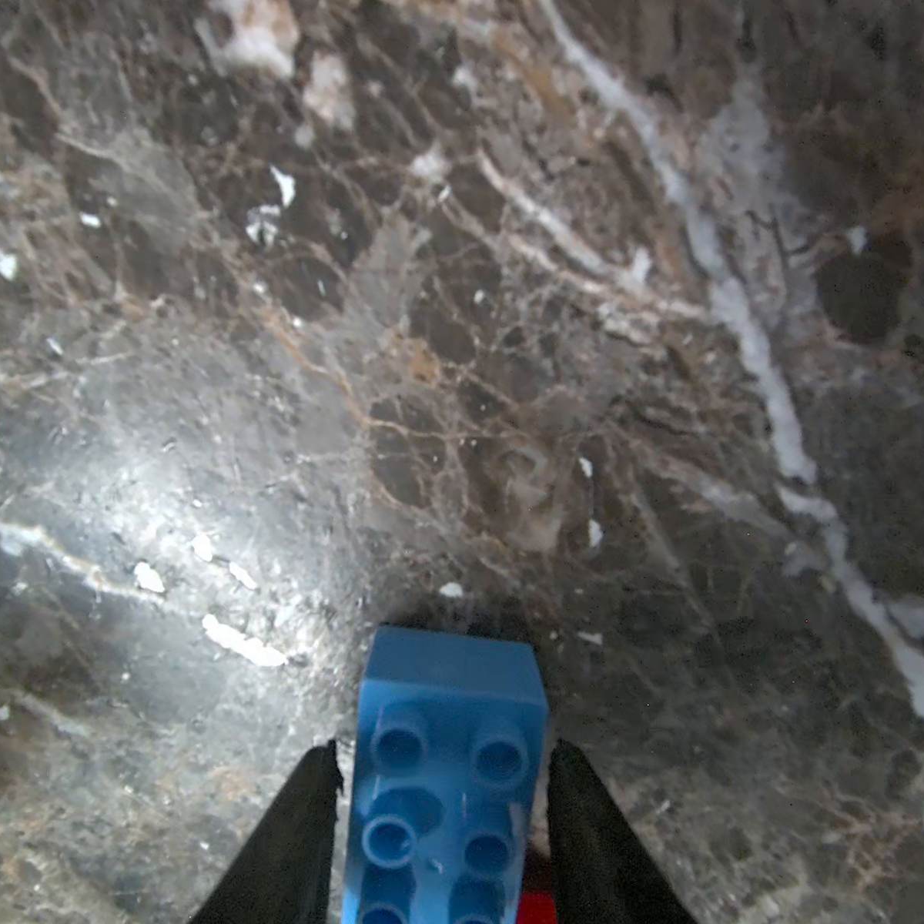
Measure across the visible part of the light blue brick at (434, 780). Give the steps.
True size ≈ 3.0 cm
Opposite edges: (353, 774), (534, 789)
Size in the image = √((534 - 353)² + (789 - 774)²) = 182 px
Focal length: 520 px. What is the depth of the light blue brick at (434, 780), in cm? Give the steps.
Depth = focal length · true size / size in the image = 520 · 3.0 / 182 = 8.6 cm
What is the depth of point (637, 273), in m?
0.091
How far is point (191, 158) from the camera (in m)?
0.090
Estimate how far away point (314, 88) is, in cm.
8.7
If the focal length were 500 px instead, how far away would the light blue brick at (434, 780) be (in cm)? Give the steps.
Depth = focal length · true size / size in the image = 500 · 3.0 / 182 = 8.2 cm
